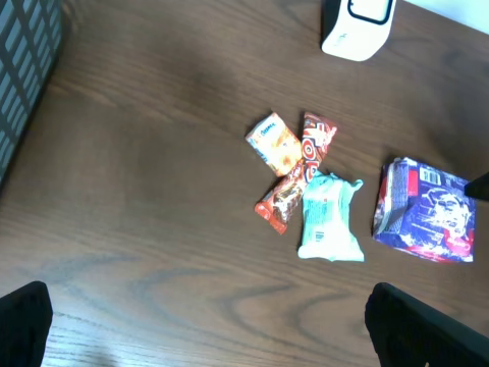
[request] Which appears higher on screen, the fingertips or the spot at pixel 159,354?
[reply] The fingertips are higher in the frame.
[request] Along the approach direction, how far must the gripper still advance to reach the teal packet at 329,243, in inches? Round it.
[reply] Estimated 11 in.
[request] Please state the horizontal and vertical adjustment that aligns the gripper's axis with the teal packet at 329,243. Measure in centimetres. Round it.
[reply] The alignment correction needed for the teal packet at 329,243 in the gripper's own frame is 16 cm right and 19 cm down.
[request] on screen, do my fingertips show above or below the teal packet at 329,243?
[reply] In the image, the fingertips are below the teal packet at 329,243.
